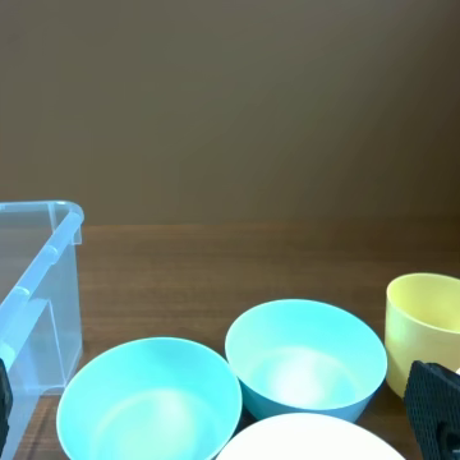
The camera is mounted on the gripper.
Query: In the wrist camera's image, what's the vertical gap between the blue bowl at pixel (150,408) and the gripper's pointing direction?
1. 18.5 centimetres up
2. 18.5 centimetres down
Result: 2.
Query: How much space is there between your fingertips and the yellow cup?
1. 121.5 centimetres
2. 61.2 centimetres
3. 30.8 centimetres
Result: 3.
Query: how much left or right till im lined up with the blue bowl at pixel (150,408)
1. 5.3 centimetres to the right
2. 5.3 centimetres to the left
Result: 2.
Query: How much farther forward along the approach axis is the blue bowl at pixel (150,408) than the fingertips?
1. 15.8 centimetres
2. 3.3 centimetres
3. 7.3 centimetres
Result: 1.
